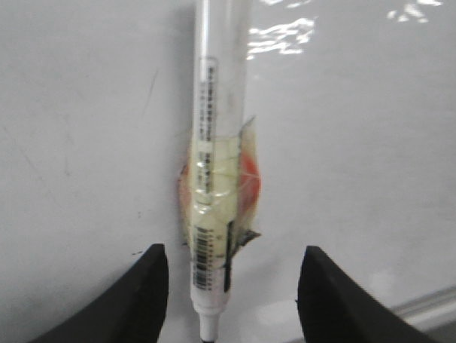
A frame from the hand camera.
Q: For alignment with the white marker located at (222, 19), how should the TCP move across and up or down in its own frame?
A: It's 3 mm left and 73 mm up.
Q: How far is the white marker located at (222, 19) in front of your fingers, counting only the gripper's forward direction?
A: About 14 mm, forward only.
